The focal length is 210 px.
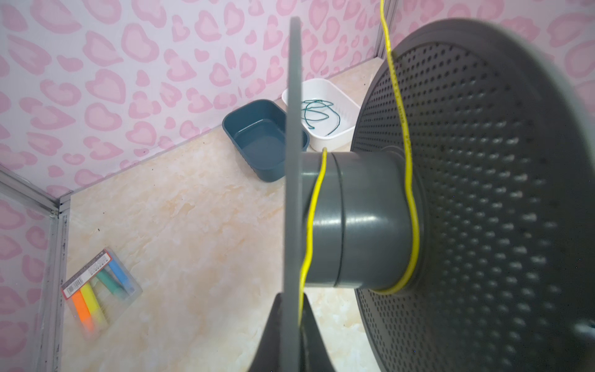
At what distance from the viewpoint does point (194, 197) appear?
0.523 meters

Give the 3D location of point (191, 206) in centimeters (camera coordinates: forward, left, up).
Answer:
(51.0, 24.1, -4.8)

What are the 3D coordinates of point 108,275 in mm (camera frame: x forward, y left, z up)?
(417, 363, -168)

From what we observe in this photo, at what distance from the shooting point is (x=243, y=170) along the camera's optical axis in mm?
559

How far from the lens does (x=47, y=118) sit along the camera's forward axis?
46.9 centimetres

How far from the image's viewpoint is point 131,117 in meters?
0.554

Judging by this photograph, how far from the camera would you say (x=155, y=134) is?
0.611 metres

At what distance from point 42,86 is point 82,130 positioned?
4.21 inches

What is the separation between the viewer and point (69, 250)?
470 mm

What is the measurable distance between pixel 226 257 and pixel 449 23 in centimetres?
44.8

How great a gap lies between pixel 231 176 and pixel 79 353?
0.411 meters

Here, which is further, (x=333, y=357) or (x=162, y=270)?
(x=162, y=270)

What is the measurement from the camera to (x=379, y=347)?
127 mm

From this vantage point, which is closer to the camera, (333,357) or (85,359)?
(333,357)

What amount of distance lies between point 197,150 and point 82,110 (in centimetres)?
25.9

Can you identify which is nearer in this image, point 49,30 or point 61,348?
point 61,348

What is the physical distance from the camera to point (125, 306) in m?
0.392

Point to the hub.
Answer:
(364, 219)
